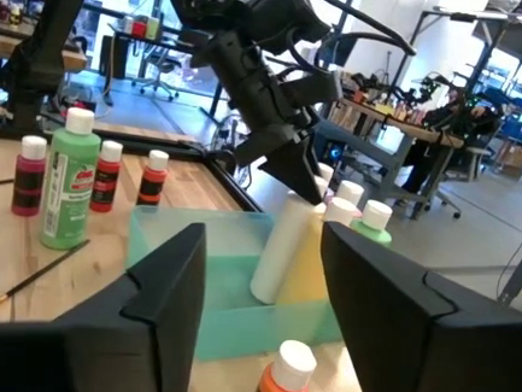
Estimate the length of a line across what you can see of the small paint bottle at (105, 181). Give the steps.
Real size ≈ 10.4 cm
Opposite edges: (100, 212), (113, 141)
Size in the image = sqrt((113 - 100)^2 + (212 - 141)^2) = 72 px
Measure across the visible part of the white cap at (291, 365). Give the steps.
Real size ≈ 2.4 cm
Opposite edges: (277, 358), (310, 375)
Size in the image = sqrt((310 - 277)^2 + (375 - 358)^2) = 37 px
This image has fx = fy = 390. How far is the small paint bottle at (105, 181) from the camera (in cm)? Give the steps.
Depth = focal length * real size / size in the image = 390 * 10.4 / 72 = 56.3 cm
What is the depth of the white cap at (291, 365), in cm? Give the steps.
Depth = focal length * real size / size in the image = 390 * 2.4 / 37 = 25.3 cm
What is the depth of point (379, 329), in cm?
7.7
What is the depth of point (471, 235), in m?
3.659
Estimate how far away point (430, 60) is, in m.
4.711
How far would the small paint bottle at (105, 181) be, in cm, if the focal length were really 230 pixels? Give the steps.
Depth = focal length * real size / size in the image = 230 * 10.4 / 72 = 33.2 cm
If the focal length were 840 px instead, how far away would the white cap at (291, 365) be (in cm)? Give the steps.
Depth = focal length * real size / size in the image = 840 * 2.4 / 37 = 54.5 cm
